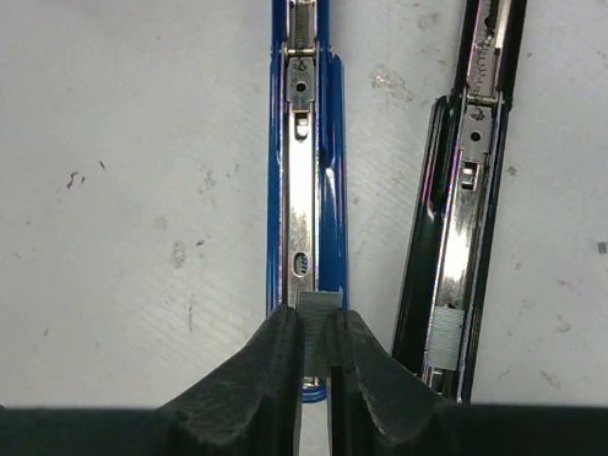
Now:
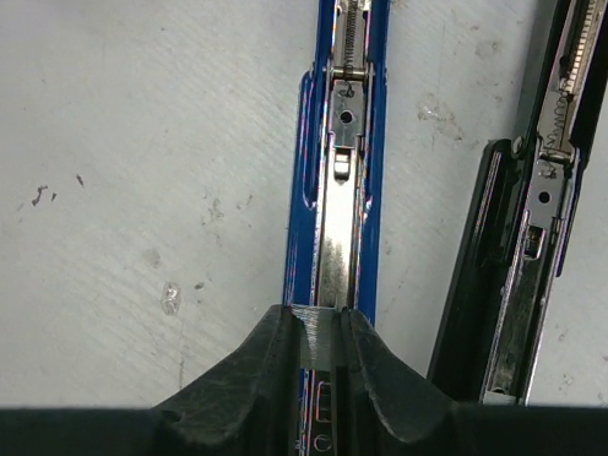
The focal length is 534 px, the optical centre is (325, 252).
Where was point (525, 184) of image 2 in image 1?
[455, 126]
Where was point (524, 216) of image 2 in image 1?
[457, 153]
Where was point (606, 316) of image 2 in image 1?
[558, 244]
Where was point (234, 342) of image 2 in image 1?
[232, 288]
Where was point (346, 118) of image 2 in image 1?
[300, 88]
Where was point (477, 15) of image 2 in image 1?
out of view
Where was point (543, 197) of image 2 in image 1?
[474, 137]
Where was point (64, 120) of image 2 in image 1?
[87, 118]
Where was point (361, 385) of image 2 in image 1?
on the gripper
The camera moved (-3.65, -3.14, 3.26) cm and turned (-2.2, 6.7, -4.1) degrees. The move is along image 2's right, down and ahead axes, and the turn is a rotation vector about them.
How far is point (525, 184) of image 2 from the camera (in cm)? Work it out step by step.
Same point in image 1: (455, 126)
Lens distortion: small
Corrected for the turn = (455, 126) rotated by (2.2, -6.7, 4.1) degrees = (401, 115)
Disparity in x = 401 - 525 = -124 px
Pixels from centre = 401 - 325 = 76 px
Depth = (focal length · move right - pixels from centre · move ahead) / disparity = (534 · (-3.65) - 76 · 3.26) / (-124) = (-1949.1 - 247.76) / (-124) = -2196.86 / (-124) = 17.7 cm
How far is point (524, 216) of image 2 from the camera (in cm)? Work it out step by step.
Same point in image 1: (457, 153)
Lens distortion: small
Corrected for the turn = (457, 153) rotated by (2.2, -6.7, 4.1) degrees = (400, 141)
Disparity in x = 400 - 524 = -124 px
Pixels from centre = 400 - 325 = 75 px
Depth = (focal length · move right - pixels from centre · move ahead) / disparity = (534 · (-3.65) - 75 · 3.26) / (-124) = (-1949.1 - 244.5) / (-124) = -2193.6 / (-124) = 17.7 cm
